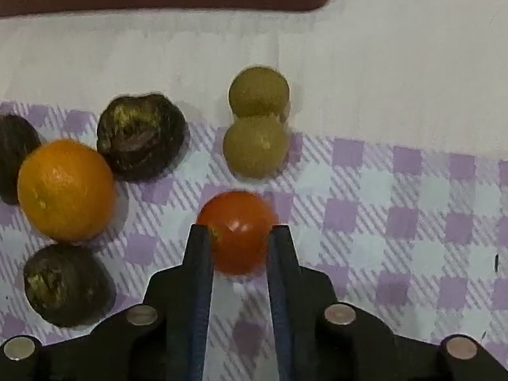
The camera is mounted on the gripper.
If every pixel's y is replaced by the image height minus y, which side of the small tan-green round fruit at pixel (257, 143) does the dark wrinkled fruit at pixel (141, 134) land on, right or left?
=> left
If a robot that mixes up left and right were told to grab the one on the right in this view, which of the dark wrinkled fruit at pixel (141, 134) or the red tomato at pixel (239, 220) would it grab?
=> the dark wrinkled fruit
